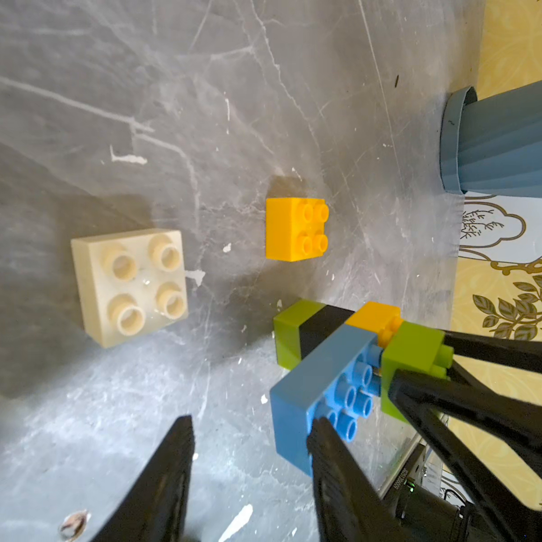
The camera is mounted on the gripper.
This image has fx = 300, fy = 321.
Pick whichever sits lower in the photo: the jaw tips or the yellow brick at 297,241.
The jaw tips
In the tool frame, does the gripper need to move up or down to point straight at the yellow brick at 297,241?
Up
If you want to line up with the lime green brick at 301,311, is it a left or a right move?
Right
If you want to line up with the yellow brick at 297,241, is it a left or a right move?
Right
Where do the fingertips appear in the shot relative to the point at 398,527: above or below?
Above
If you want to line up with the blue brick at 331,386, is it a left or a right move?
Right
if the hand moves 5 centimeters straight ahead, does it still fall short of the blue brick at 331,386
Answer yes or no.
No
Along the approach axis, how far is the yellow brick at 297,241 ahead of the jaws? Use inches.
3 inches
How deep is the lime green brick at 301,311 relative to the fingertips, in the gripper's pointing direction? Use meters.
0.09 meters
